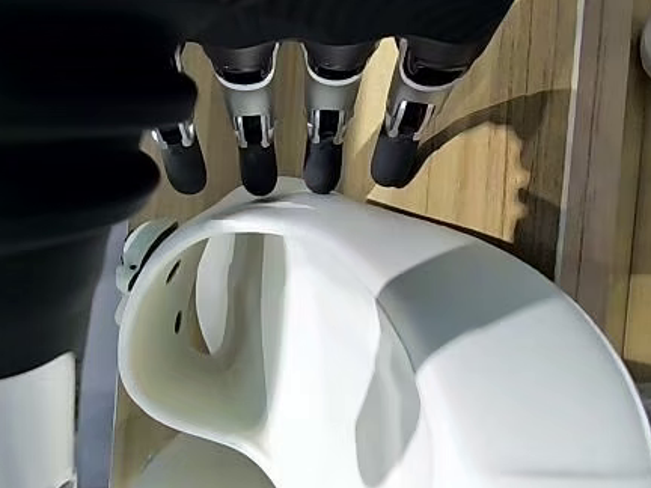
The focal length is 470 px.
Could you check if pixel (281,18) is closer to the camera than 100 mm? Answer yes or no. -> yes
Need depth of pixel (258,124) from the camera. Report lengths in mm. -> 143 mm
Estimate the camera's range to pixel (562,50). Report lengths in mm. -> 156 mm
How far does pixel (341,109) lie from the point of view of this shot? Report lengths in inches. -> 5.5 in
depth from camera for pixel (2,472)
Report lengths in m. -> 0.068 m
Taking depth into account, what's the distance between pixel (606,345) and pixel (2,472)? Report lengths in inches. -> 4.4 in
